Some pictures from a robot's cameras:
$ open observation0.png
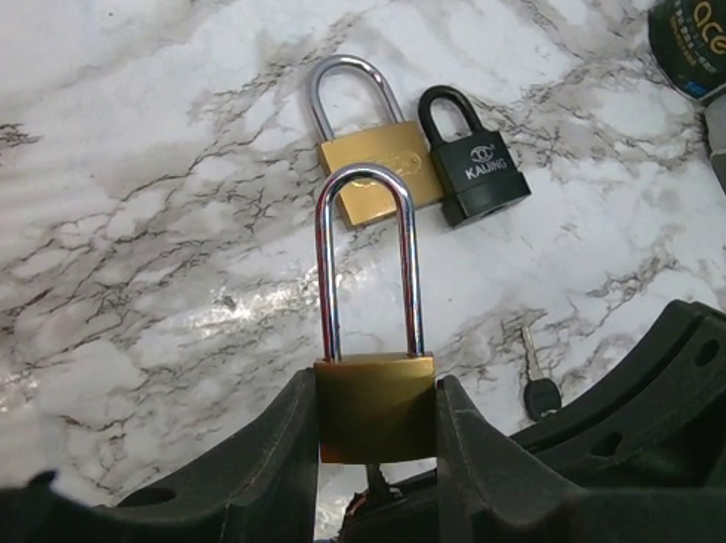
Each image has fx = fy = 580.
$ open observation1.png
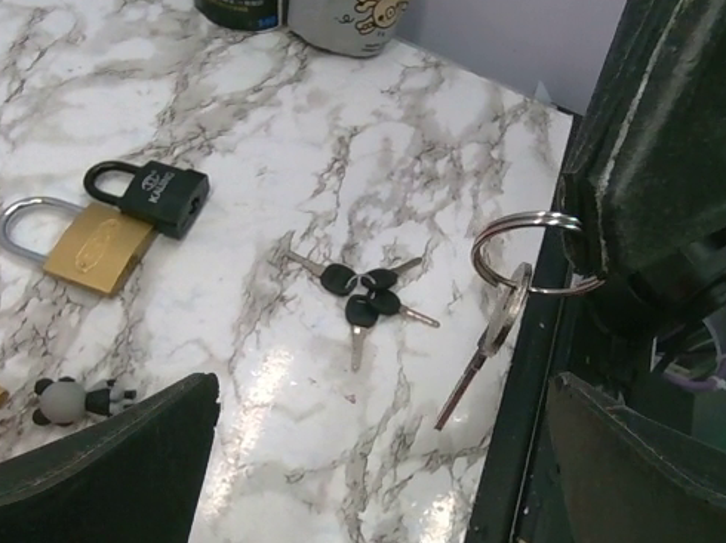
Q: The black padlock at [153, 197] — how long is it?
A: 8.8 cm
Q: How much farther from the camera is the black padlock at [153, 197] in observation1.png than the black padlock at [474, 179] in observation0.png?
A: 8.5 cm
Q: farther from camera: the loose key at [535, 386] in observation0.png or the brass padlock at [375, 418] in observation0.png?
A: the loose key
